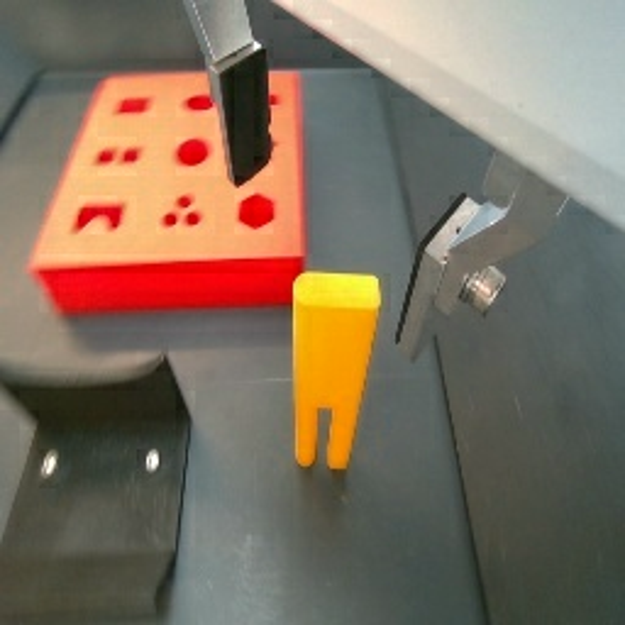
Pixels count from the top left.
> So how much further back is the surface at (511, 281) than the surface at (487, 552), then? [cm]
4.4
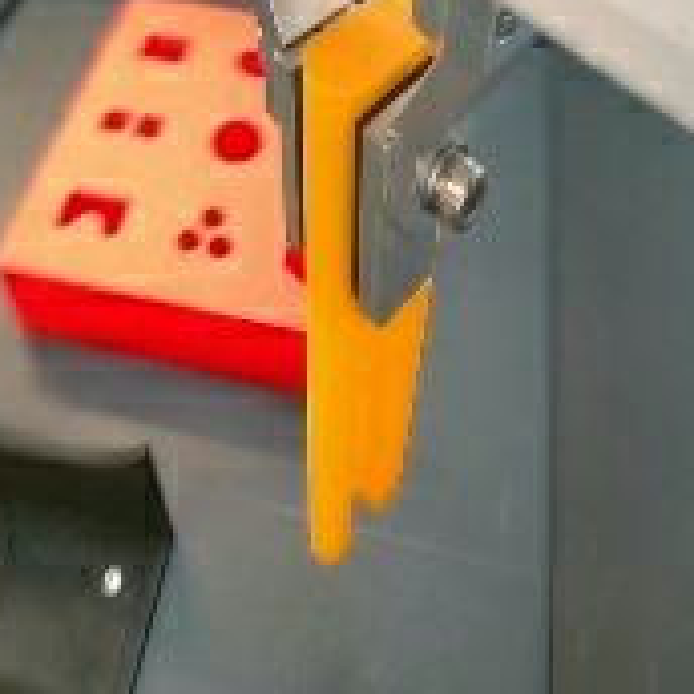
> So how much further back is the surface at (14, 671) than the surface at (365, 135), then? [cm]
18.2
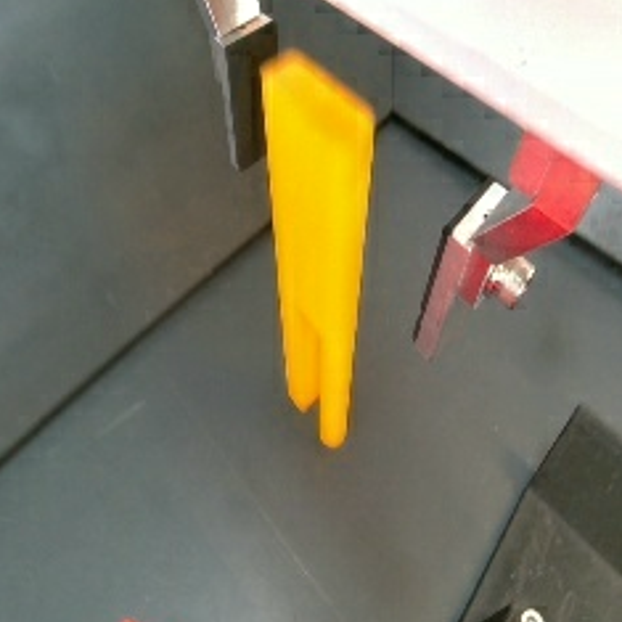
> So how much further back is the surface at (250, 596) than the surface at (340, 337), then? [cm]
3.1
